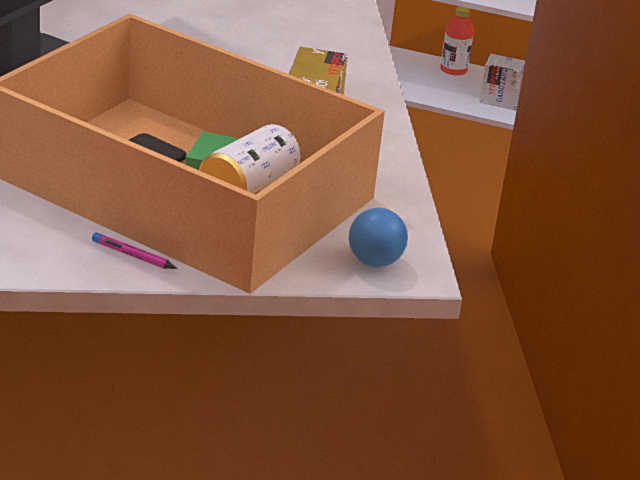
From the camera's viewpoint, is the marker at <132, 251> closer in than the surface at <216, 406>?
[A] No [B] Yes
B
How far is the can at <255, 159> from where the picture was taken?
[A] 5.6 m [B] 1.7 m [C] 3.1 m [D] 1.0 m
B
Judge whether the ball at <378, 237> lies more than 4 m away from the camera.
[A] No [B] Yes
A
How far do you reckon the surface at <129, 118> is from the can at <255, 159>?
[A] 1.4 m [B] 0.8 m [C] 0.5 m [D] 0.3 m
D
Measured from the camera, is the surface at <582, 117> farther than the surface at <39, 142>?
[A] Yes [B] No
A
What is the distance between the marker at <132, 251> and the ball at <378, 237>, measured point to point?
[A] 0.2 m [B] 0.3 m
B
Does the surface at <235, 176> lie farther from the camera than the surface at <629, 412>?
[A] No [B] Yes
A
